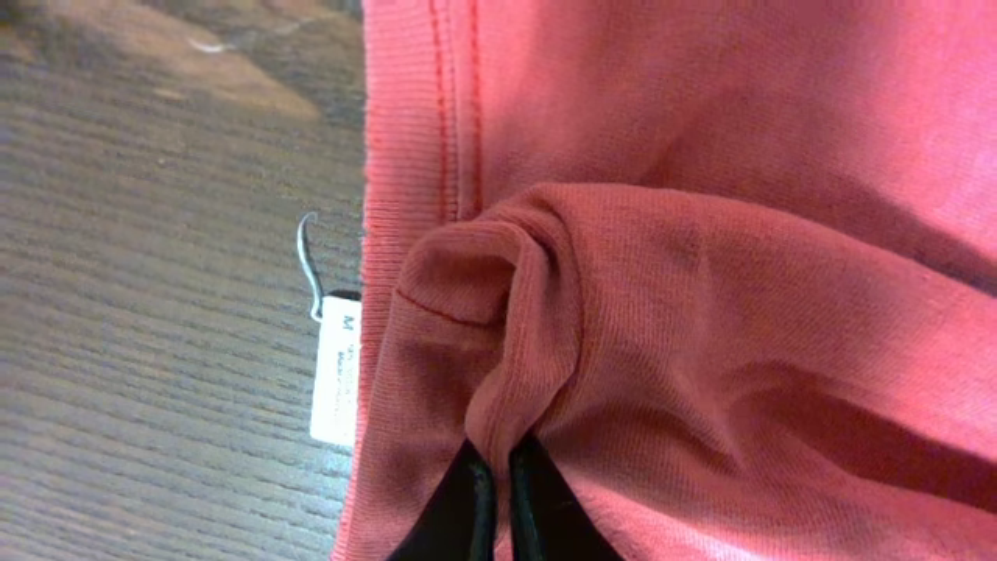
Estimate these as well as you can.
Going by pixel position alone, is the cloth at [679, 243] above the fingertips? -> yes
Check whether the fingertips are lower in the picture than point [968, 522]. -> no
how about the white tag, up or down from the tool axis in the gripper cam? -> up
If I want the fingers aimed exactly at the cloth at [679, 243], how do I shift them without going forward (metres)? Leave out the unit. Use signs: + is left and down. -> -0.032, -0.039
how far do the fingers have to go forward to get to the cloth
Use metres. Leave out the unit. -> 0.012
